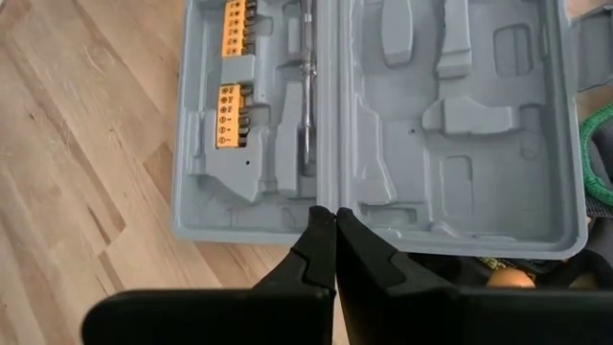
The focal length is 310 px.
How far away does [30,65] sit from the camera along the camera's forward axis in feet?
1.097

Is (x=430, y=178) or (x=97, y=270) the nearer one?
(x=430, y=178)

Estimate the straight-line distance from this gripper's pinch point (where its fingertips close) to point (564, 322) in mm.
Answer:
77

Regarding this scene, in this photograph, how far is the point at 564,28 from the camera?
0.546 ft

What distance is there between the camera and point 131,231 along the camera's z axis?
27.0 cm

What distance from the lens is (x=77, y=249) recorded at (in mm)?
285

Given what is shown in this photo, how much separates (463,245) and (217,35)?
0.779ft

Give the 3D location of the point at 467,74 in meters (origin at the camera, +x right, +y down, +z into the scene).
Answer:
(0.098, -0.061, 0.188)

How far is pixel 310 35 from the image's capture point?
0.222 metres

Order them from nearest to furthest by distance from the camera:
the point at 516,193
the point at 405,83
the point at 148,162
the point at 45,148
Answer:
the point at 516,193 → the point at 405,83 → the point at 148,162 → the point at 45,148

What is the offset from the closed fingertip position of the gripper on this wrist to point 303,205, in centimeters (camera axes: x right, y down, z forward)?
(-1.3, 0.4, 11.0)

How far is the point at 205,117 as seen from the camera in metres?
0.242

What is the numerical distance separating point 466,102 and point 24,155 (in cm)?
41.2

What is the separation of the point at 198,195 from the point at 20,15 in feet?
1.070

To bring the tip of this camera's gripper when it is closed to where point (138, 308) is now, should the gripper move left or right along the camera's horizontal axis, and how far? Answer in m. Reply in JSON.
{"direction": "left", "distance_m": 0.029}

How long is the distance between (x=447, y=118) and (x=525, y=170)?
0.051m

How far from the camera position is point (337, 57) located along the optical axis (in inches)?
8.10

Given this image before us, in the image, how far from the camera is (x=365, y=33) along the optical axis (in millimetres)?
217

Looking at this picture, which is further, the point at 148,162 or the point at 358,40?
the point at 148,162

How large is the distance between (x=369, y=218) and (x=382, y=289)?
14.3cm

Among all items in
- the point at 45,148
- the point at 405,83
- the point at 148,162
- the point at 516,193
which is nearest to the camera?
the point at 516,193

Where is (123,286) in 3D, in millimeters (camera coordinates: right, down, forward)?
(-159, 96, 266)

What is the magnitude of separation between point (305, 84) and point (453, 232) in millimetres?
135

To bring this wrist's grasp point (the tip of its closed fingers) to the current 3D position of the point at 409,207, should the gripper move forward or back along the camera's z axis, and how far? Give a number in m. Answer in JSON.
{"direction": "forward", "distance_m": 0.082}

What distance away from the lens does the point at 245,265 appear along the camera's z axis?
0.237 meters

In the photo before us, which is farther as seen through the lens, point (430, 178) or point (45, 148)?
point (45, 148)

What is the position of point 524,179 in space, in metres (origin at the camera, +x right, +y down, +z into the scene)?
(0.121, 0.003, 0.172)
